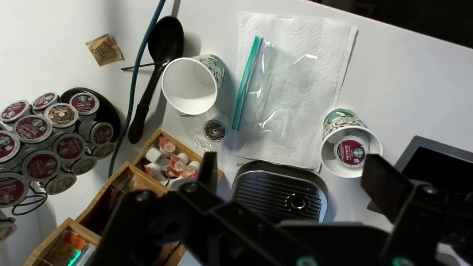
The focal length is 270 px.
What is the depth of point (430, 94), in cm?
45.4
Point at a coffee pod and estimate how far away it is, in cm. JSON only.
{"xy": [350, 151], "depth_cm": 41.8}
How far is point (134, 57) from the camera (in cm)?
53.3
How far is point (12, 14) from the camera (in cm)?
54.7
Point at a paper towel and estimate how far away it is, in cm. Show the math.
Location: (317, 66)
Opposite edges: (275, 162), (298, 16)
Span in the image = √((298 - 275)² + (162 - 16)²) = 148 px
True span ≈ 28.2 cm
Distance = focal length · true span / span in the image = 270 · 28.2 / 148 = 51.4 cm
